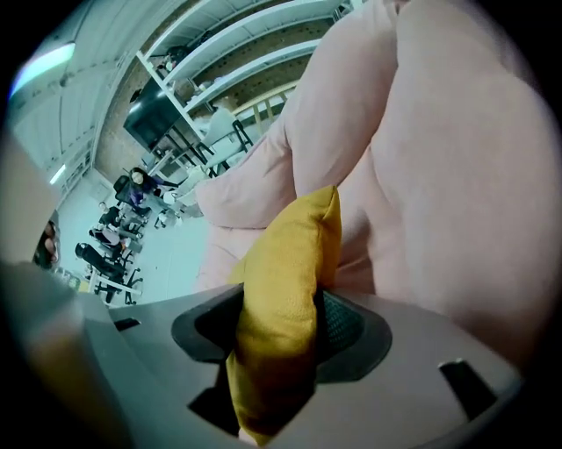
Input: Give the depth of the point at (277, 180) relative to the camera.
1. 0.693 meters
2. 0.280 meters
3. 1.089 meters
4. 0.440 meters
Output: 2.
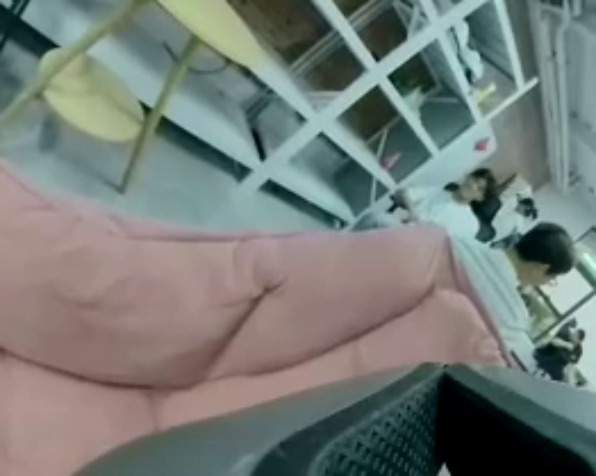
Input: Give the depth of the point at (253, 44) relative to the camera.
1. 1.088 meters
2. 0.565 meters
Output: 1.
